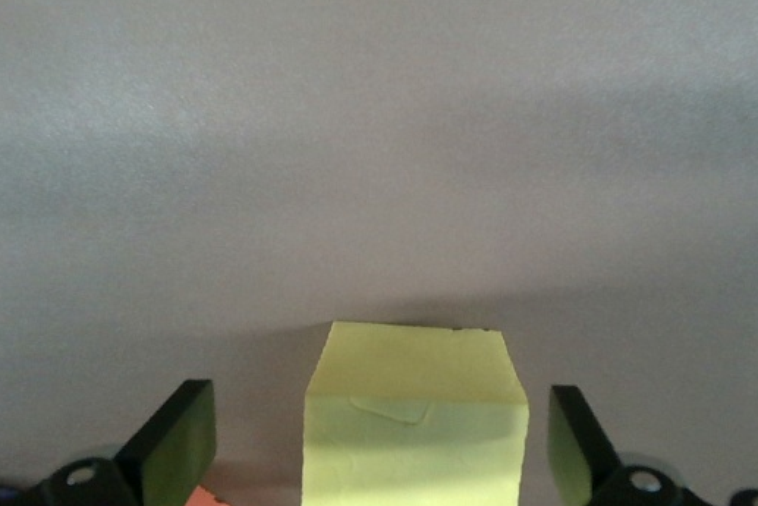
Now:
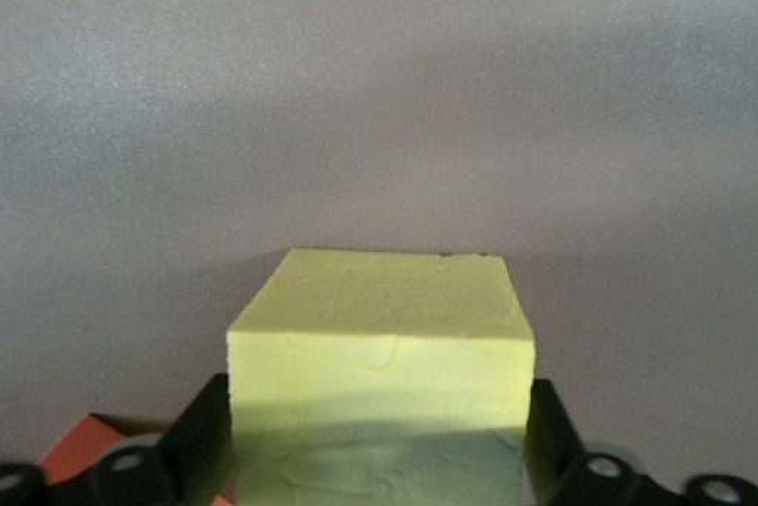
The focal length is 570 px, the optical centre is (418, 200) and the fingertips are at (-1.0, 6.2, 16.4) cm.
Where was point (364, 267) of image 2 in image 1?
[395, 339]
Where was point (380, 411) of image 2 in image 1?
[415, 461]
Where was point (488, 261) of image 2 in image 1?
[490, 336]
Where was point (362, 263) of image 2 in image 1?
[393, 335]
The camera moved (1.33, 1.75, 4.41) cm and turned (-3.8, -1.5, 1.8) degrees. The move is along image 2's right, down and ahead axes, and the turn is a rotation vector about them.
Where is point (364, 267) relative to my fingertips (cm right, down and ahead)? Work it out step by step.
Match in image 1: (395, 339)
Lens distortion: small
Without the rotation = (395, 339) rotated by (3.8, 1.5, -1.8) degrees = (414, 300)
Parallax in x = 414 − 364 = 50 px
Pixels from centre = 414 − 418 = -4 px
Depth = (focal length × move right − pixels from centre × move ahead) / parallax = (570 × 1.33 − (-4) × 4.41) / 50 = (758.1 − (-17.64)) / 50 = 775.74 / 50 = 15.5 cm
Right of the camera = (x − centre x) × depth / focal length = (364 − 418) × 15.5 / 570 = -1.5 cm
Down from the camera = (y − centre y) × depth / focal length = (267 − 200) × 15.5 / 570 = 1.8 cm
Offset = (right, down, depth) − fingertips = (-1.5, 1.8, 15.5) − (-1.0, 6.2, 16.4) = (-0.5, -4.4, -0.9) cm
Would the fingertips close on that exact spot? no
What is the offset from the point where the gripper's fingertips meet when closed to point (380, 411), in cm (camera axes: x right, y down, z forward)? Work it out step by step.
Match in image 1: (415, 461)
Lens distortion: small
Without the rotation = (415, 461) rotated by (3.8, 1.5, -1.8) degrees = (437, 416)
Parallax in x = 437 − 380 = 57 px
Pixels from centre = 437 − 418 = 19 px
Depth = (focal length × move right − pixels from centre × move ahead) / parallax = (570 × 1.33 − 19 × 4.41) / 57 = (758.1 − 83.79) / 57 = 674.31 / 57 = 11.8 cm
Right of the camera = (x − centre x) × depth / focal length = (380 − 418) × 11.8 / 570 = -0.8 cm
Down from the camera = (y − centre y) × depth / focal length = (411 − 200) × 11.8 / 570 = 4.4 cm
Offset = (right, down, depth) − fingertips = (-0.8, 4.4, 11.8) − (-1.0, 6.2, 16.4) = (0.2, -1.8, -4.6) cm
Would the fingertips close on that exact spot? no
